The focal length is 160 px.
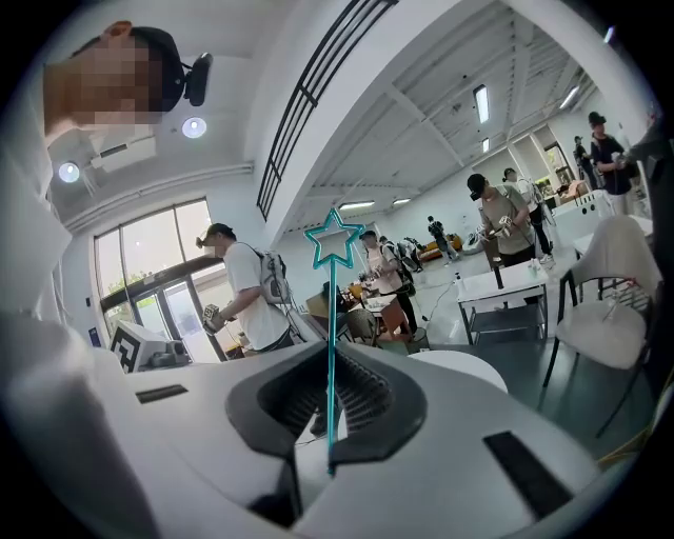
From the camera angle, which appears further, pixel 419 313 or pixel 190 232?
pixel 190 232

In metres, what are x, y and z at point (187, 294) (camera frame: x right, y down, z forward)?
(-3.492, 0.695, 2.934)

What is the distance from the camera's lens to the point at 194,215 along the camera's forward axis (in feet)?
11.22

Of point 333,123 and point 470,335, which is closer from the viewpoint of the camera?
point 470,335

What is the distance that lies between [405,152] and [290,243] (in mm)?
3670

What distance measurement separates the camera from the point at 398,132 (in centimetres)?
196.4

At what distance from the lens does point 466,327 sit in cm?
109.1

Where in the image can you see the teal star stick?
(333, 295)

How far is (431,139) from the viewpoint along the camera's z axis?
7.789 ft

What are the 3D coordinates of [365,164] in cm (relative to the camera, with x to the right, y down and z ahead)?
(58.8, -190.9, 269.1)

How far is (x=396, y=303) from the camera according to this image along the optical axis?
199.8 cm

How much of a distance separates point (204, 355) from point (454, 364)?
4532mm

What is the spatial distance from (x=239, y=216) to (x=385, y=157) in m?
3.87

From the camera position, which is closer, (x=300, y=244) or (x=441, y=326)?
(x=441, y=326)

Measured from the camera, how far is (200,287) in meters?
3.25

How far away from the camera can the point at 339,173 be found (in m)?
2.65

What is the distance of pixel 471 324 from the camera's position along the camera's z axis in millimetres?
1144

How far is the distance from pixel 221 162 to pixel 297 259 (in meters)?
3.40
